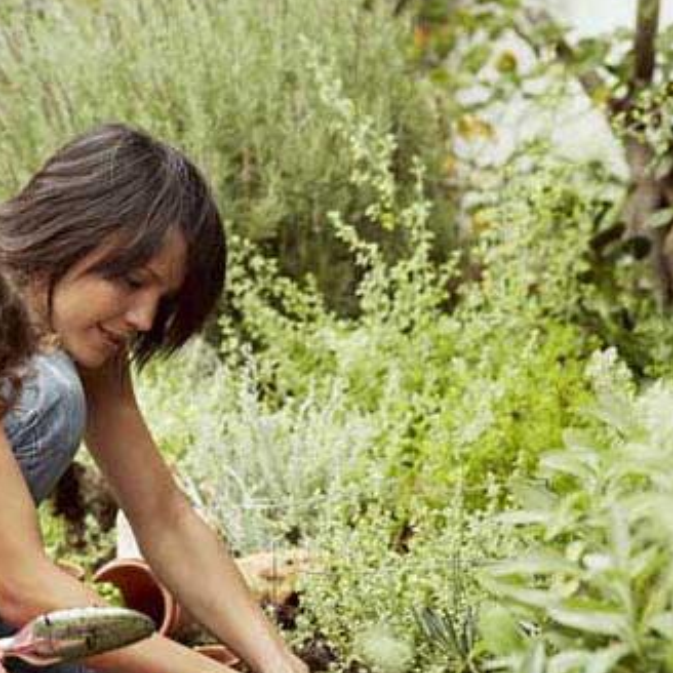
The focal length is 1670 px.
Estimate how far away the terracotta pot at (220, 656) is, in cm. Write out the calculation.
Edge pixels: (197, 645), (240, 665)
Actual size: about 8.1 cm
Size in pixels = sqrt((240 - 197)^2 + (665 - 645)^2) = 47 px
Depth = focal length * actual size / size in pixels = 1670 * 8.1 / 47 = 287.8 cm
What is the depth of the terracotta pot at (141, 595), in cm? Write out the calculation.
Edge pixels: (106, 563), (187, 627)
Actual size: about 19.5 cm
Size in pixels = sqrt((187 - 106)^2 + (627 - 563)^2) = 103 px
Depth = focal length * actual size / size in pixels = 1670 * 19.5 / 103 = 316.2 cm
